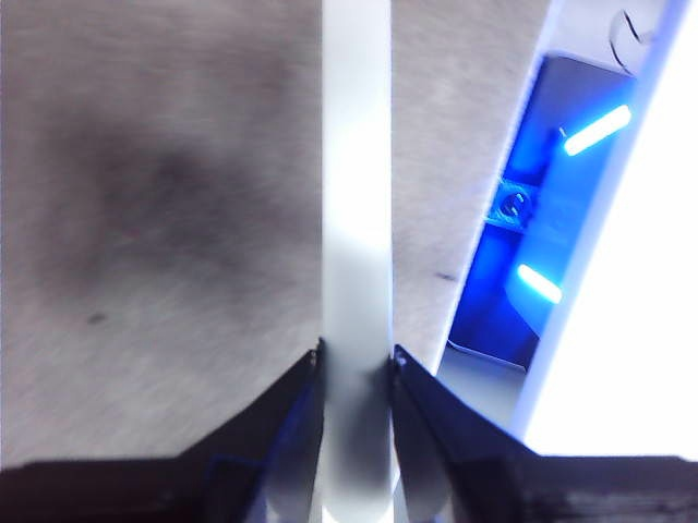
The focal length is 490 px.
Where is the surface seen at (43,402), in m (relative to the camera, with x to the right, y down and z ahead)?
(-0.147, 0.066, 0.232)

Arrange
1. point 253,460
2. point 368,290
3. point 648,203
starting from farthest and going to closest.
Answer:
point 648,203 → point 368,290 → point 253,460

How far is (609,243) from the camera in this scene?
213mm

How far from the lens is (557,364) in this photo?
0.722 feet

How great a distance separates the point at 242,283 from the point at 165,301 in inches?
1.43

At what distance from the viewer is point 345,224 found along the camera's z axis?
0.391 feet

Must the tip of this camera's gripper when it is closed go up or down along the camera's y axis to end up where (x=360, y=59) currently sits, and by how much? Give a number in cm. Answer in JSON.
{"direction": "up", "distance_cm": 7.6}

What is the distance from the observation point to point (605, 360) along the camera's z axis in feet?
0.718

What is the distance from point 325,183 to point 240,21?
131mm

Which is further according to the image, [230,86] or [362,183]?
[230,86]

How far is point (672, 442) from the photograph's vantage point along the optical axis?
0.224 metres

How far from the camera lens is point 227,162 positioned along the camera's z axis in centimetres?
21.7

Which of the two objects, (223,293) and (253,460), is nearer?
(253,460)

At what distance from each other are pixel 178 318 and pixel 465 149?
0.148m

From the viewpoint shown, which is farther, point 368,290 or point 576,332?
point 576,332

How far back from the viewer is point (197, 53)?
21.3 centimetres

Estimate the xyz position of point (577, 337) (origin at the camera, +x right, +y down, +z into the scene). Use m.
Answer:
(0.096, 0.033, 0.218)

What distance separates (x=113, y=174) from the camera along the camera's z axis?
0.219 meters

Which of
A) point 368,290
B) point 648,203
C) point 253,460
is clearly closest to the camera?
point 253,460

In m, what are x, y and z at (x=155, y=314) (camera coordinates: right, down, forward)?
(-0.092, 0.024, 0.226)

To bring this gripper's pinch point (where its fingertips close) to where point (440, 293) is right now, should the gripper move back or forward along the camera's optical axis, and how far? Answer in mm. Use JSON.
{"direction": "forward", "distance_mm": 88}

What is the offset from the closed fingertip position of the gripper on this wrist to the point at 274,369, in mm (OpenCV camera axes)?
(-38, 22, 94)

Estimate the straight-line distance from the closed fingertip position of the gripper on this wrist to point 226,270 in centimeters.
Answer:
11.0

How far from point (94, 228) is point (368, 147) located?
15.9cm

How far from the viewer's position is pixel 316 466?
0.391 ft

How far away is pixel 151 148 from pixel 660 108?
21.6 centimetres

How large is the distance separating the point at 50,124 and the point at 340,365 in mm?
185
